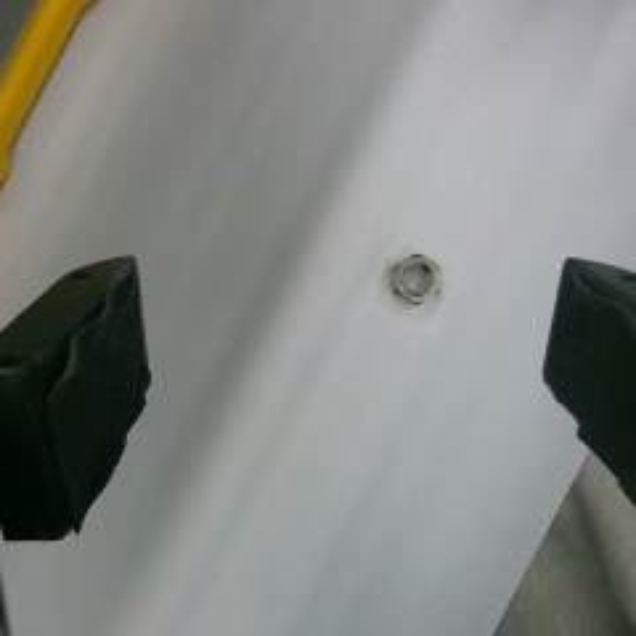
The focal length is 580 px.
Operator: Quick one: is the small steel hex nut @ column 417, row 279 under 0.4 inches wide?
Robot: No.
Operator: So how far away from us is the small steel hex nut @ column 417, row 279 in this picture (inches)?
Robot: 10.6 inches or so.
